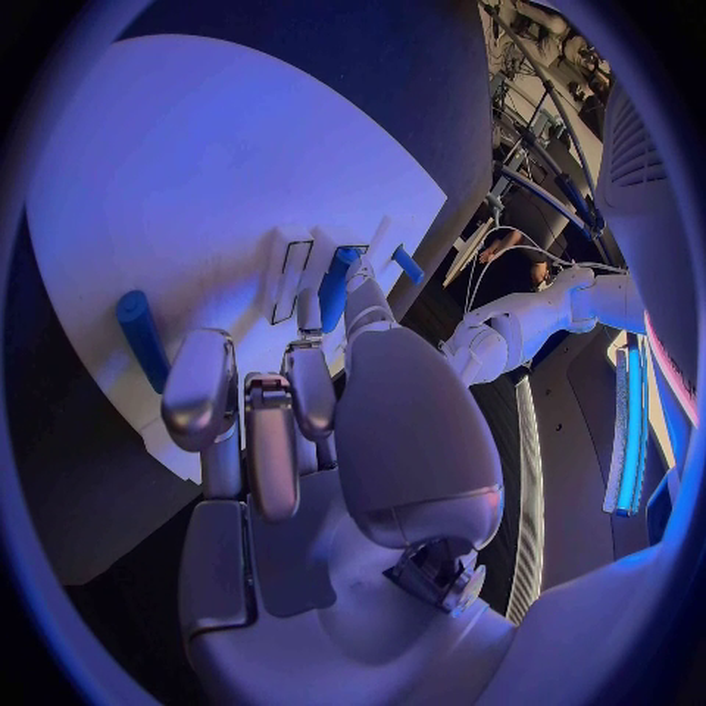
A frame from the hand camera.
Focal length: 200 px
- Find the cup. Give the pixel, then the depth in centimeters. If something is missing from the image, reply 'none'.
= none
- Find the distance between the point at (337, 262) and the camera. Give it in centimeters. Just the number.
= 12.3
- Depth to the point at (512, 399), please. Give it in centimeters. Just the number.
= 211.3
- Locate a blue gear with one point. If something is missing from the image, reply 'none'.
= none
